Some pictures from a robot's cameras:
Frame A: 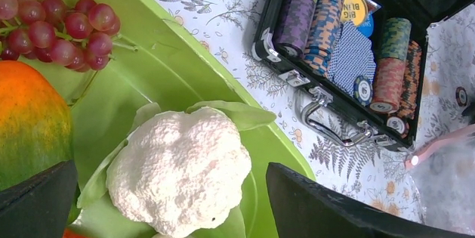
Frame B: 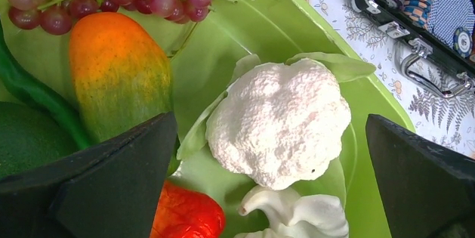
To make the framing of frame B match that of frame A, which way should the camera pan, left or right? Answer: right
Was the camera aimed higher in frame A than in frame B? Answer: yes
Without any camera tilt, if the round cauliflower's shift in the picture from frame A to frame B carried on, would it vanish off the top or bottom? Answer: top
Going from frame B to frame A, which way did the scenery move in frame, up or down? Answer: down
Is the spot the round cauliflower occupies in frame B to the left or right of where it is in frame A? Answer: right
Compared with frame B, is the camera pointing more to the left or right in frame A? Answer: right
